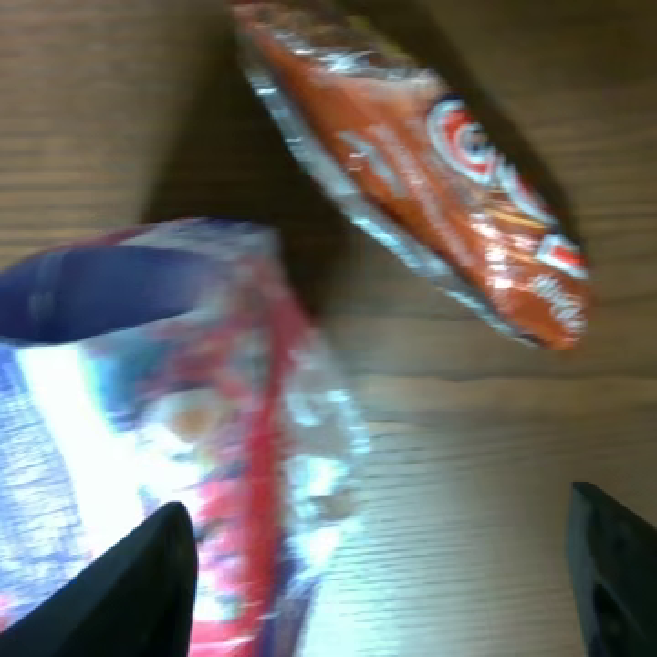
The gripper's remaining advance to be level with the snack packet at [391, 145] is 5 inches.
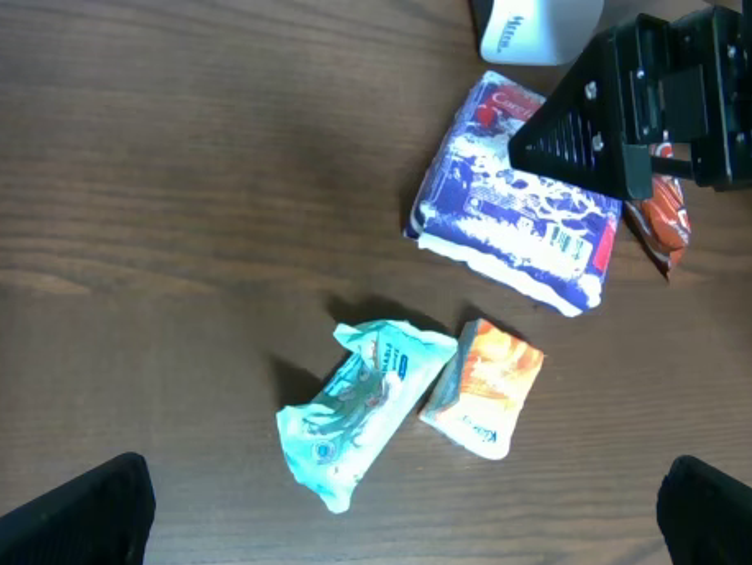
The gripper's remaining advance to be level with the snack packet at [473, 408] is 7 inches.
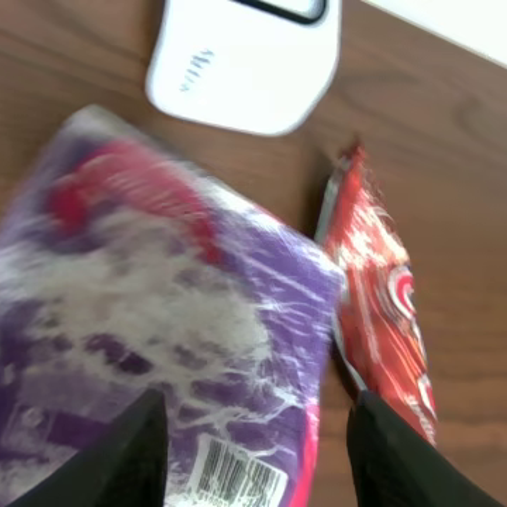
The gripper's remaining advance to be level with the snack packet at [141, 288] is 2 inches.
